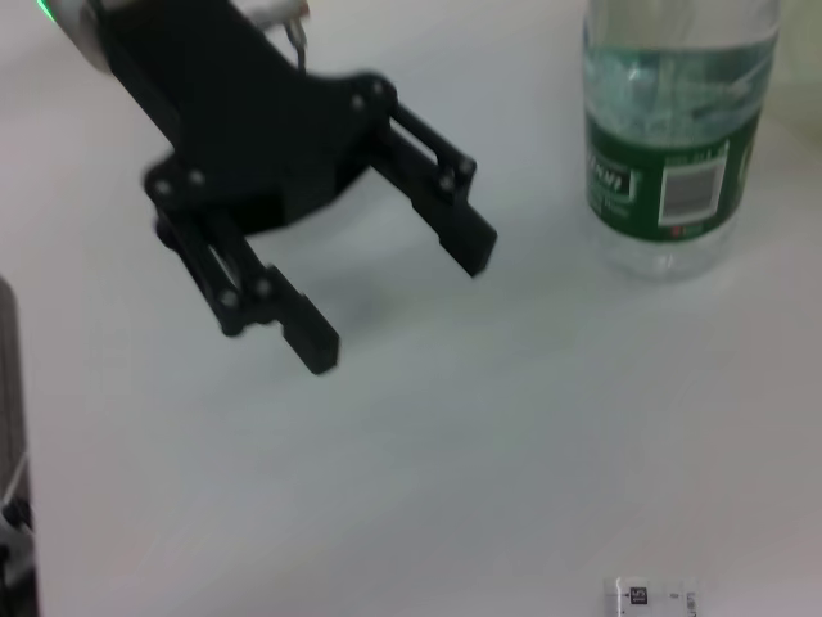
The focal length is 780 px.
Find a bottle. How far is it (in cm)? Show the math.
Location: (674, 140)
Edge pixels: (587, 139), (754, 139)
Size in the image = 754 - 587 = 167 px
Physical size: about 5.5 cm
Distance from the camera = focal length * physical size / size in the image = 780 * 5.5 / 167 = 25.7 cm
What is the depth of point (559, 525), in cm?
27.2
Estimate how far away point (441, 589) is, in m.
0.267
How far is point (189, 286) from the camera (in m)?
0.364
